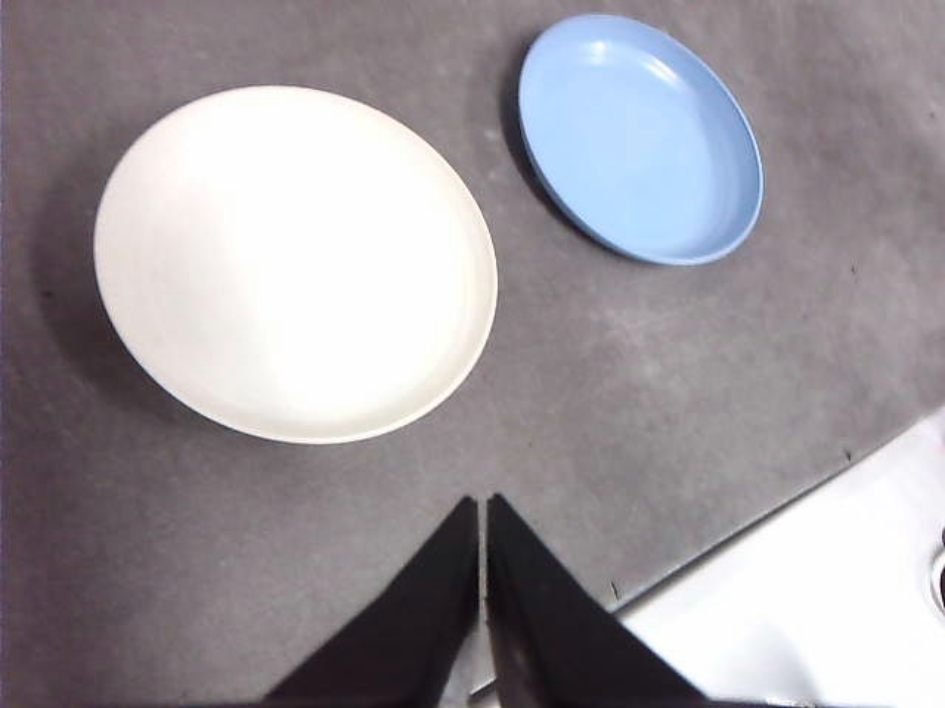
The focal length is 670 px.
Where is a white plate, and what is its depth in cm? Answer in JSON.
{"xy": [293, 264], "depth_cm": 36.9}
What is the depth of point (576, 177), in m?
0.46
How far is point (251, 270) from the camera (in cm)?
35.8
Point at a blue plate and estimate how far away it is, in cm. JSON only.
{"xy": [640, 137], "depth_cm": 50.0}
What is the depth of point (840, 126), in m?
0.61
